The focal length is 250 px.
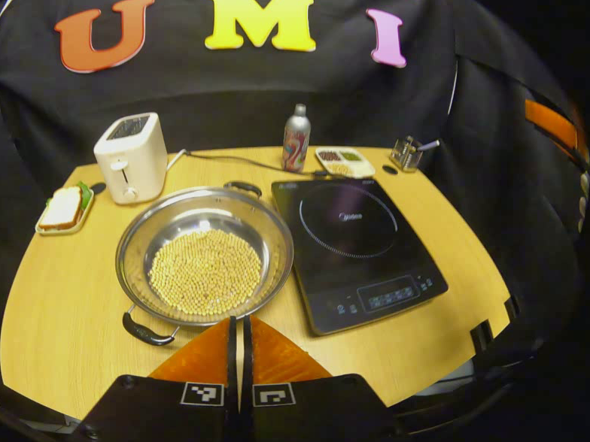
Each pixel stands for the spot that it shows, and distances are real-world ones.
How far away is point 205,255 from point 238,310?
0.382 feet

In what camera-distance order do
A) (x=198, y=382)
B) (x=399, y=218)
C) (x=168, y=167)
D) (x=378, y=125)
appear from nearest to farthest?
(x=198, y=382) < (x=399, y=218) < (x=168, y=167) < (x=378, y=125)

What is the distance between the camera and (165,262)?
32.1 cm

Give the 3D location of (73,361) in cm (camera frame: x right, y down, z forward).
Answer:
(-28.7, 23.1, 16.5)

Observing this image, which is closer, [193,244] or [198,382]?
[198,382]

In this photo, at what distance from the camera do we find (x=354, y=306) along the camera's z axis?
289 millimetres

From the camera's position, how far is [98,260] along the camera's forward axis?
30.1cm

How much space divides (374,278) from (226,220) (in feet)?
0.824

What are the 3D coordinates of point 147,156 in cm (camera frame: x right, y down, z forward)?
(-27.2, -14.1, 37.6)

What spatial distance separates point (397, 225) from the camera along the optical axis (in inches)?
16.08

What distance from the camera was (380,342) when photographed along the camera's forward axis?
280mm

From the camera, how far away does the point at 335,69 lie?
0.595 meters

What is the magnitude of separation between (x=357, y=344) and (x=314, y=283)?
116 millimetres

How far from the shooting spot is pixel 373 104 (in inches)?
28.85

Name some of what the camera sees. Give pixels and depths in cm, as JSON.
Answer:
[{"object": "induction cooktop", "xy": [357, 249], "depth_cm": 35.6}, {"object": "steel pot", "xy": [204, 257], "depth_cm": 34.4}]

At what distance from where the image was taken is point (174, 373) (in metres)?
0.072

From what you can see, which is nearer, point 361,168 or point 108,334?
point 108,334

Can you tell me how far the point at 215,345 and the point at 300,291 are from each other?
236 millimetres
